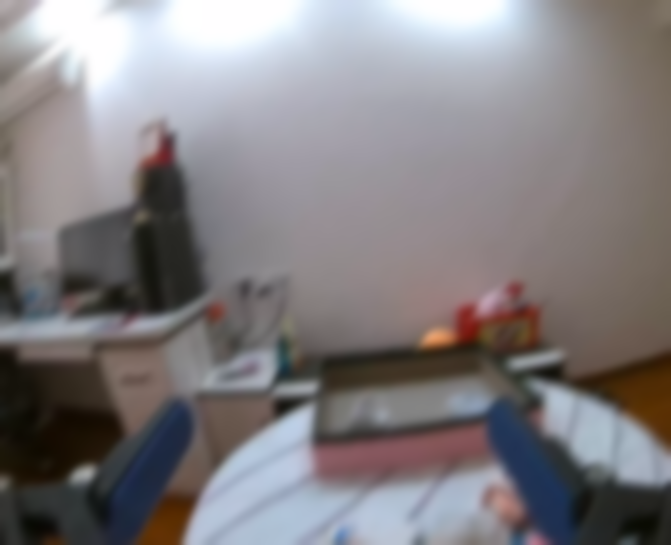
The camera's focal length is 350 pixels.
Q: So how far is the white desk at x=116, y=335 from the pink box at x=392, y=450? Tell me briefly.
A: 3.4 feet
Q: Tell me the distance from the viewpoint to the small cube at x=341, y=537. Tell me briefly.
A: Looks like 0.8 feet.
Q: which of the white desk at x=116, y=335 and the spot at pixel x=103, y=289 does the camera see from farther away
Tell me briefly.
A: the spot at pixel x=103, y=289
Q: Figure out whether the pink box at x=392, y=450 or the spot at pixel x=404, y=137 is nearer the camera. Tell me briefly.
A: The pink box at x=392, y=450 is nearer.
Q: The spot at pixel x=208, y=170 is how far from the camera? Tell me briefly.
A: Maybe 4.9 feet.
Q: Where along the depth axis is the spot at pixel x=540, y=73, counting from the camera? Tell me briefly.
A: Close to 4.5 feet.
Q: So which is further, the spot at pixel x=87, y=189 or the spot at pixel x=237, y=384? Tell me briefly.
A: It's the spot at pixel x=87, y=189.
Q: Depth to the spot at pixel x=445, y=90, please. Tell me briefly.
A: Estimated at 4.7 feet.
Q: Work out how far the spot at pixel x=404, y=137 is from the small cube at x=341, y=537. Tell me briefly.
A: 4.9 feet
